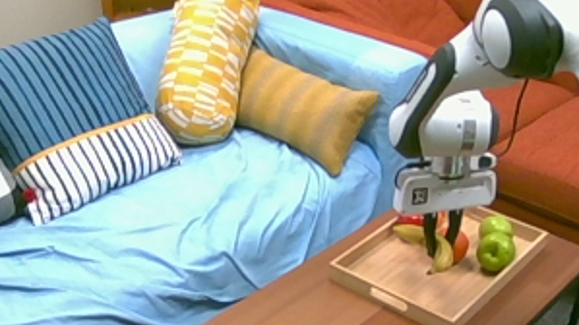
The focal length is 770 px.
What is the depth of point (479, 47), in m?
1.05
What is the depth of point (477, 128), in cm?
124.5
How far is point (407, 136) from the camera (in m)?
1.23
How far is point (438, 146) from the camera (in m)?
1.25
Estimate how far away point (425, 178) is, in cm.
138.3
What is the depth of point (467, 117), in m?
1.24
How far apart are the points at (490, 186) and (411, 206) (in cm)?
16.5
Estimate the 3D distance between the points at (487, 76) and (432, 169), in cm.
32.0
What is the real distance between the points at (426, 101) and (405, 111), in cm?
7.6
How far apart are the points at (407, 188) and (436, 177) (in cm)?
6.0
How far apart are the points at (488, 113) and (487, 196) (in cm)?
23.2
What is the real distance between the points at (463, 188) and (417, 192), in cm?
9.5
